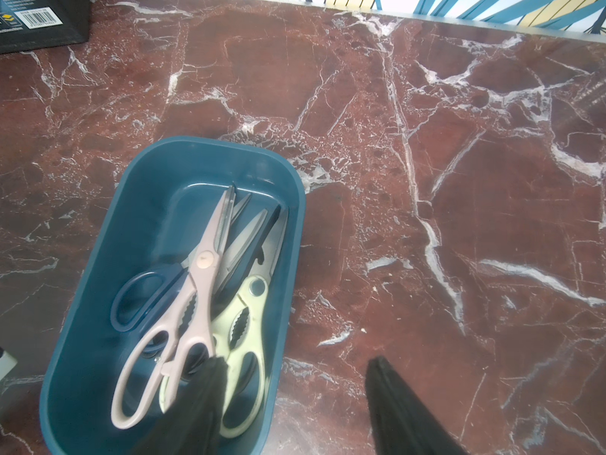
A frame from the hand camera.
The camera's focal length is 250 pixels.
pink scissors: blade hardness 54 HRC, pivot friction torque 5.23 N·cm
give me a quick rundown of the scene A teal bin holding several pairs of scissors sits on a dark red-brown, white-veined marble-look surface. Two dark, blurry gripper fingers show at the bottom edge. There's part of a black box at the top left and a patterned strip along the top right.
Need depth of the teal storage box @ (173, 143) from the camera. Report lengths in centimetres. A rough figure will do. ~24 centimeters
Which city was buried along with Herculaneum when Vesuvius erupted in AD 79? Pompeii
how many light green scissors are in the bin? Just one.
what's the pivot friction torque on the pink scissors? 5.23 N·cm
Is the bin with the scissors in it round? No, it's a rectangular bin with rounded corners.
